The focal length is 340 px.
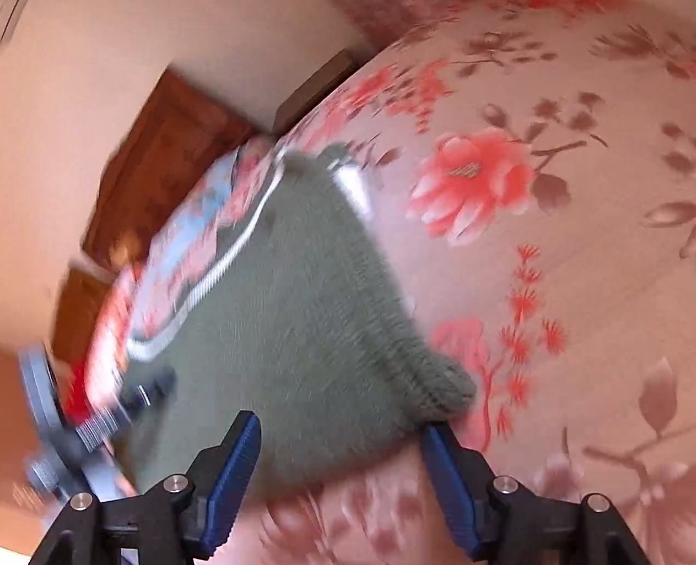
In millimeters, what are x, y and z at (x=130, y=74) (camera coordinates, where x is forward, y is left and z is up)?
(1230, 1084, 1120)

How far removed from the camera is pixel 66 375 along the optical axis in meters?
3.114

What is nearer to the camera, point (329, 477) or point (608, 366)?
point (608, 366)

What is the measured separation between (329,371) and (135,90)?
191.2 centimetres

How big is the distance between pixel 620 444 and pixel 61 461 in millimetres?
327

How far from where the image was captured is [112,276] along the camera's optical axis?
211.9 centimetres

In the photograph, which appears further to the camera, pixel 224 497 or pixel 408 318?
pixel 408 318

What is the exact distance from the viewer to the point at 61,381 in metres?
3.033

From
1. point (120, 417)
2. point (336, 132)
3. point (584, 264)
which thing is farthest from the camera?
point (336, 132)

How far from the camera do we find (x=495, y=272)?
5.11 inches

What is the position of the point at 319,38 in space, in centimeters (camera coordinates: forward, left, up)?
(129.4, 12.0, 116.6)

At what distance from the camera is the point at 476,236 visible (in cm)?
14.4

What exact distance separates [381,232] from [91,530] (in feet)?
0.605

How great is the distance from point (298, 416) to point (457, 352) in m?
0.085

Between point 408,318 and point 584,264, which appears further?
point 408,318

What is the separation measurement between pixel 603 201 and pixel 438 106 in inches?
5.56

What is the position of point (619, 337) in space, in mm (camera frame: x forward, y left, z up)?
(85, -90, -14)

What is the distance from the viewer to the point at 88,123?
4.400 feet

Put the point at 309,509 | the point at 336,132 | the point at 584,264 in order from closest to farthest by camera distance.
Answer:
the point at 584,264
the point at 309,509
the point at 336,132

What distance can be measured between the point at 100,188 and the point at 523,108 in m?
2.214

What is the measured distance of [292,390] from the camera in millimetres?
167

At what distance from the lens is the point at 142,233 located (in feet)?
6.092

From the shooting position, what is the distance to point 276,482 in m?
0.156
